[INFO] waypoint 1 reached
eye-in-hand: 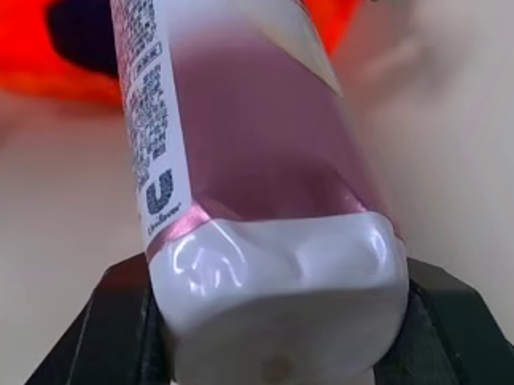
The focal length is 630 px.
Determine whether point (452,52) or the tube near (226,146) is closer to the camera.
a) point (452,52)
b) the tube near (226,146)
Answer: b
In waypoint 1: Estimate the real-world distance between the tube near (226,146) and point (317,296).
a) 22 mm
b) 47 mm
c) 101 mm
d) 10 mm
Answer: a
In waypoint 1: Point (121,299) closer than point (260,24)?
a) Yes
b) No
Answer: a
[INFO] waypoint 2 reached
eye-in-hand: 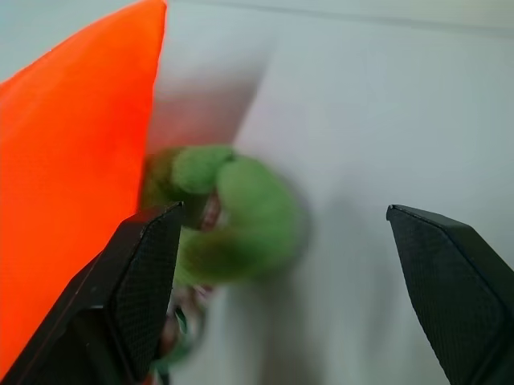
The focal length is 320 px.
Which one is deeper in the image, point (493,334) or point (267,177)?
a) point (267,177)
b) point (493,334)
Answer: a
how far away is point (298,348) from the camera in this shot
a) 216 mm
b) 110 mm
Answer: b
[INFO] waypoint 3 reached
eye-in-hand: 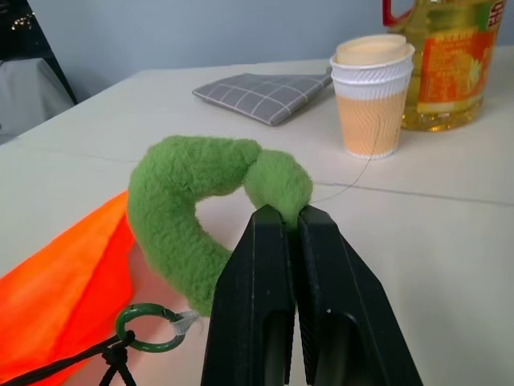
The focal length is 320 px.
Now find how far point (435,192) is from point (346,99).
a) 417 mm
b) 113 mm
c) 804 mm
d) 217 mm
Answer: b
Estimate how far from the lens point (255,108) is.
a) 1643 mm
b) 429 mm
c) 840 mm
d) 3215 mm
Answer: b
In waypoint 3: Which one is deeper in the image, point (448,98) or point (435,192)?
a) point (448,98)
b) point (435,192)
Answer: a
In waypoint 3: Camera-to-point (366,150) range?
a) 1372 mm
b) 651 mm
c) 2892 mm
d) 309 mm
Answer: d
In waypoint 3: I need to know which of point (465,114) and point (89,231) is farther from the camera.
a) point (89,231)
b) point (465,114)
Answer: b
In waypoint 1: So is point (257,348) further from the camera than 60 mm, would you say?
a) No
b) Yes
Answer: b
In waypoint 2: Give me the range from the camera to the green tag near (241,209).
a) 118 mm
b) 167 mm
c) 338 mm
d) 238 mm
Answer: a
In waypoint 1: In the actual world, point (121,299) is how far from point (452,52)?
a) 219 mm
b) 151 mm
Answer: b
